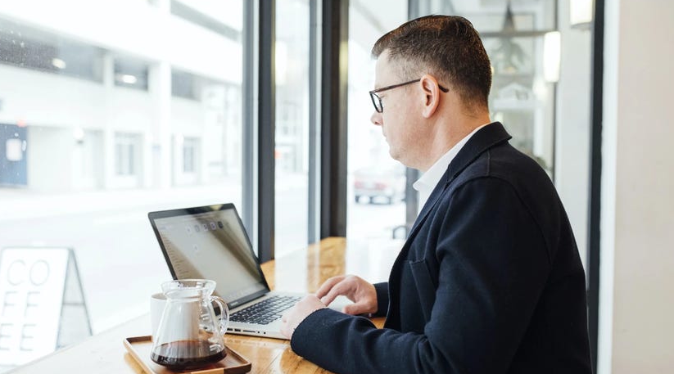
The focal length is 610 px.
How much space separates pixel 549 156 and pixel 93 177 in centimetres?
259

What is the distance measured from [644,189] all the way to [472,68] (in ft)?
5.06

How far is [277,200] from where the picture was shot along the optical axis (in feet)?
8.99

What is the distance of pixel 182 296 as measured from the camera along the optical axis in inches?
43.6

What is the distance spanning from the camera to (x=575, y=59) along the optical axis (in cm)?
312

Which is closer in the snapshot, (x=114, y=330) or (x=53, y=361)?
(x=53, y=361)

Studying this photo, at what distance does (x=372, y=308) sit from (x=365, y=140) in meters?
2.30

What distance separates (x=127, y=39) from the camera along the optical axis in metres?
1.70

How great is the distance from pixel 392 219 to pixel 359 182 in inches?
12.4

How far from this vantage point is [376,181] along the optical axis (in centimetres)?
373

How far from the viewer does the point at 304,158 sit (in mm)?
3183

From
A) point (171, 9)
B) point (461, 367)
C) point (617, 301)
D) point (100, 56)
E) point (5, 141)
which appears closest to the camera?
point (461, 367)

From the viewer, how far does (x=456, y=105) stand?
3.98ft

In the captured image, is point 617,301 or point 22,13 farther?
point 617,301

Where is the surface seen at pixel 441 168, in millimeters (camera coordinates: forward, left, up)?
(1242, -215, 39)

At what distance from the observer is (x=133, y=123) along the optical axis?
5.68 feet

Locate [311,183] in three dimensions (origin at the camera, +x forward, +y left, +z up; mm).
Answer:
(3314, 138, 18)

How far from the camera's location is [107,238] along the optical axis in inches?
64.8

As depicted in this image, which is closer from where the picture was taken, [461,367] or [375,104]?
[461,367]

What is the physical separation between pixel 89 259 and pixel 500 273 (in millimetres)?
1111

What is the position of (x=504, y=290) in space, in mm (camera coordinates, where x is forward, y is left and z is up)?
(926, -258, -160)

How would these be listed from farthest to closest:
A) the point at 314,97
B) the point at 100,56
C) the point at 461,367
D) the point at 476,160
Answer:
the point at 314,97
the point at 100,56
the point at 476,160
the point at 461,367

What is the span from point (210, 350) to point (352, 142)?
8.59 ft
